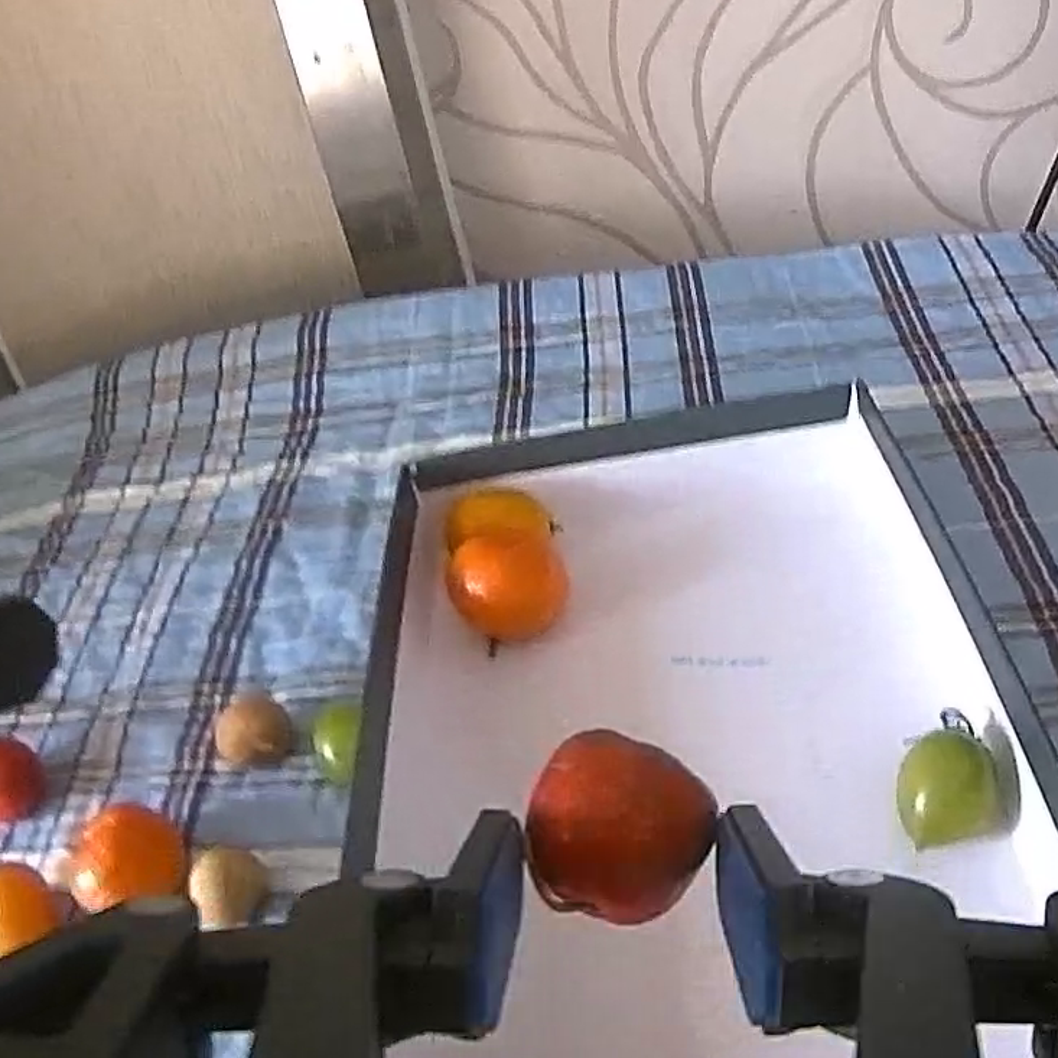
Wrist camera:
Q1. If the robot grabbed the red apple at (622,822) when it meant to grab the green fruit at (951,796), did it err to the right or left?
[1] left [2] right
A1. 1

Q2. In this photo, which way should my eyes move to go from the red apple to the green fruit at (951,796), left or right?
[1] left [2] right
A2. 2

